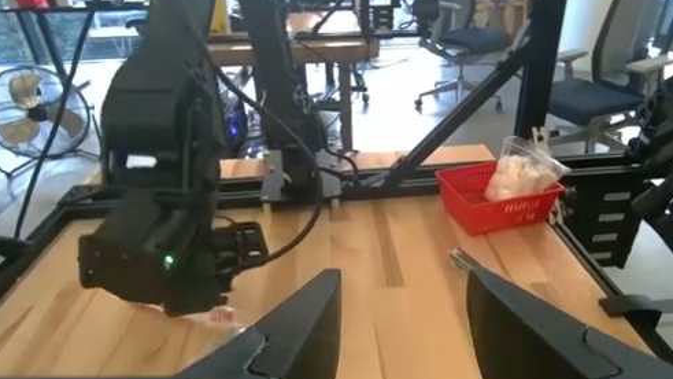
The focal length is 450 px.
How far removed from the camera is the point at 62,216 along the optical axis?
0.707m

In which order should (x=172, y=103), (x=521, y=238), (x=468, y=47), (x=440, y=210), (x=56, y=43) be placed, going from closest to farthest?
1. (x=172, y=103)
2. (x=521, y=238)
3. (x=440, y=210)
4. (x=468, y=47)
5. (x=56, y=43)

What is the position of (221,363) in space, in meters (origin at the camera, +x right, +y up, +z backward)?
(-0.016, -0.024, -0.061)

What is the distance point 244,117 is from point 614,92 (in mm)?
2142

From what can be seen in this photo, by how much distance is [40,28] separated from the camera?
3.833m

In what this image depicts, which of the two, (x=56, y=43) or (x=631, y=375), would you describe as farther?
(x=56, y=43)

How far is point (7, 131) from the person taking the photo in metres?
2.812

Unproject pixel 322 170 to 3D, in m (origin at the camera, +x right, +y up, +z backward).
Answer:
(-0.020, 0.029, -0.723)

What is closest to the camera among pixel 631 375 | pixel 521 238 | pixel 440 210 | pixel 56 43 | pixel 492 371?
pixel 631 375

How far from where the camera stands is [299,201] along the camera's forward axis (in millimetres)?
706

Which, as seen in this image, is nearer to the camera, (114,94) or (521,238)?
(114,94)

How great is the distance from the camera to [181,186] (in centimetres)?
35.8

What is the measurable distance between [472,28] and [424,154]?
3130 mm

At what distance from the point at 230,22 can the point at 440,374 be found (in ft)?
6.338

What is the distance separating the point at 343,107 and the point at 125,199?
1.819 metres

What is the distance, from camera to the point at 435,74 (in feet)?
12.872

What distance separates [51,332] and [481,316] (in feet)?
1.817

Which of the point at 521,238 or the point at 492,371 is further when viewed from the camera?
the point at 521,238

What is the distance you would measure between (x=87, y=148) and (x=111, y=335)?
2912mm

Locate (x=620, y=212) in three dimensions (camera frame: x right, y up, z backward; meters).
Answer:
(0.495, -0.039, -0.731)

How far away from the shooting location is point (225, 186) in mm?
756

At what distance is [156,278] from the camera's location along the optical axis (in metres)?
0.334

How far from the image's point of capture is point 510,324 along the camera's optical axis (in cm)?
7.8
